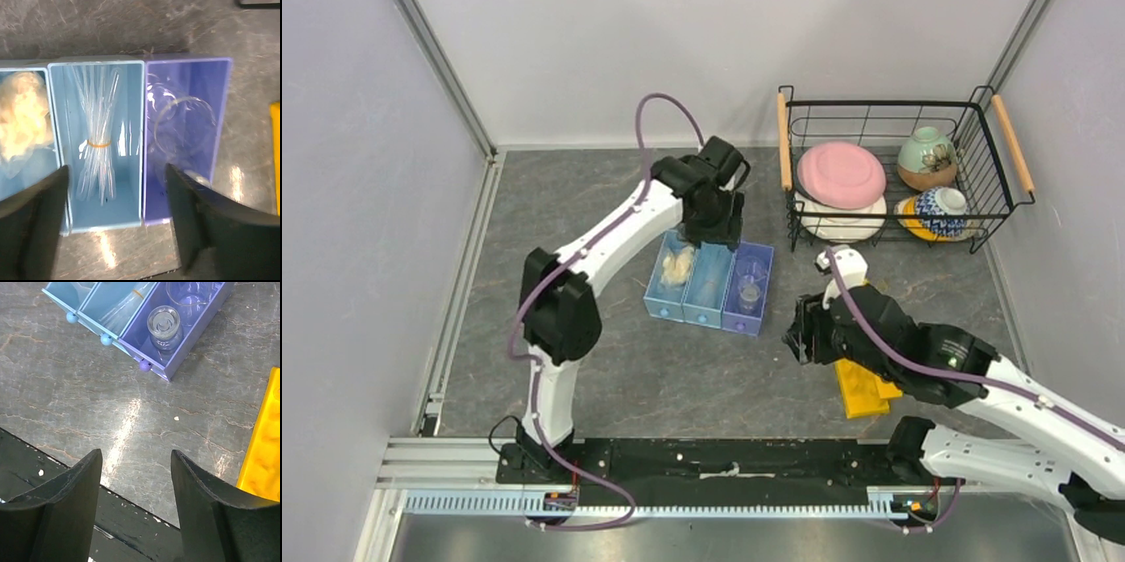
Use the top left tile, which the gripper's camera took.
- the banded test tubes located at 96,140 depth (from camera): 9.6 inches
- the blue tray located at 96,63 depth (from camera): 6.9 inches
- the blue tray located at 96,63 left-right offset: 0.6 inches to the left
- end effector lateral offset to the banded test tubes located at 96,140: 0.9 inches to the left
